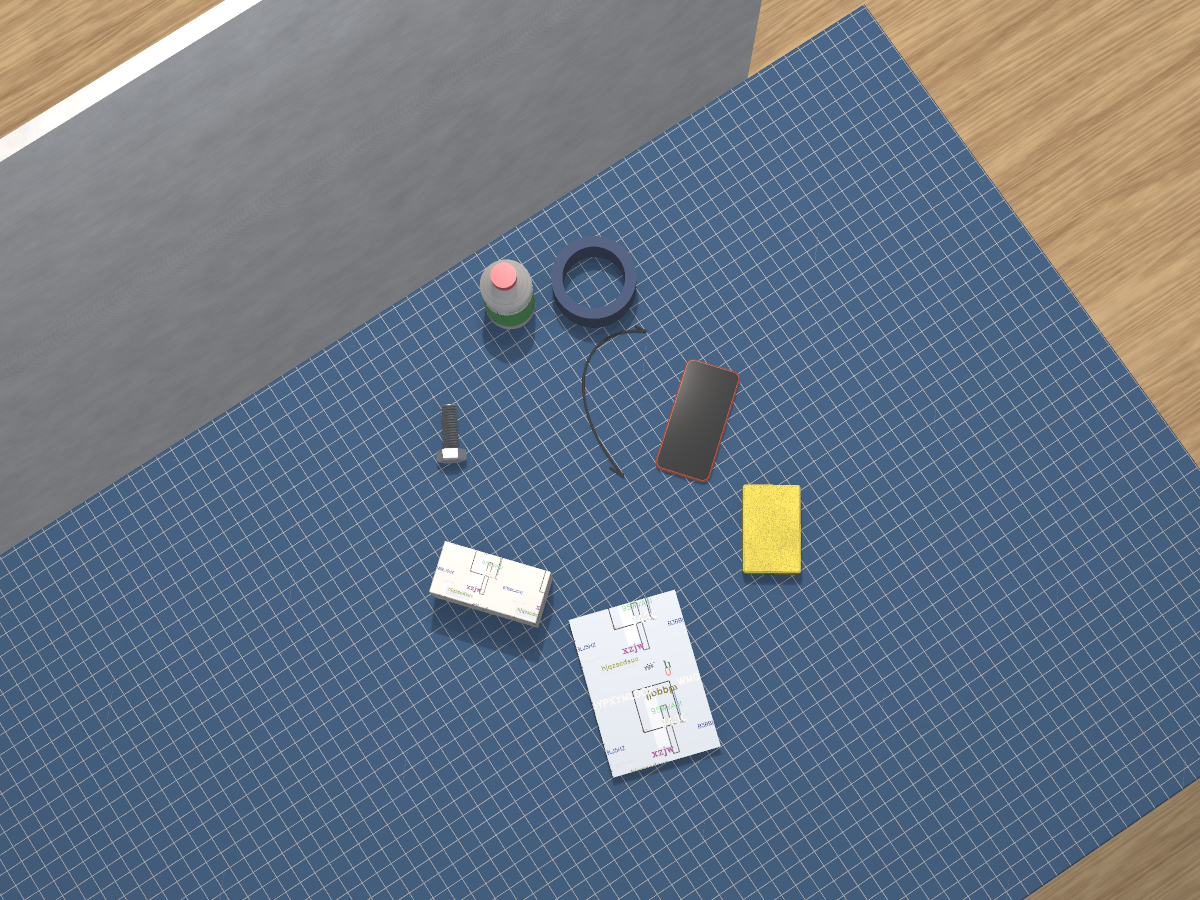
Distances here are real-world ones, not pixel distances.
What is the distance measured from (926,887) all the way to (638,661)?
1.393ft

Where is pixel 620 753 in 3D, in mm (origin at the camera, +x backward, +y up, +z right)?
(-2250, -356, 24)

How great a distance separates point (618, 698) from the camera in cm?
226.1

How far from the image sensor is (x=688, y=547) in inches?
90.73

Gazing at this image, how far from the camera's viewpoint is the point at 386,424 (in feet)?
7.66

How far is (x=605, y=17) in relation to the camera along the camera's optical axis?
98.65 inches

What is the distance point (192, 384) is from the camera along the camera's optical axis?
2843 millimetres

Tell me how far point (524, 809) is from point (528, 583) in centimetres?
26.9

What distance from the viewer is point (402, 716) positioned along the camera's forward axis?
2.27m

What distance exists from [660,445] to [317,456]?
41.6cm

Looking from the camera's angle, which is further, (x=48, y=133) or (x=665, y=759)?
(x=665, y=759)

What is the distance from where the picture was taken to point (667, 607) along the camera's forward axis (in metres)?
2.28

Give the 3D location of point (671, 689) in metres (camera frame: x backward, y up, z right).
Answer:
(-2.262, -0.282, 0.084)

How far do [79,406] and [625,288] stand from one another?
823mm

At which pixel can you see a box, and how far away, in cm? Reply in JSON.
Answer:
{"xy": [491, 584], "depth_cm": 222.6}

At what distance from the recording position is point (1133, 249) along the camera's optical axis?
124.86 inches

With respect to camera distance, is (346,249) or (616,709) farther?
(346,249)

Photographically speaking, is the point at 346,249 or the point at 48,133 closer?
the point at 48,133
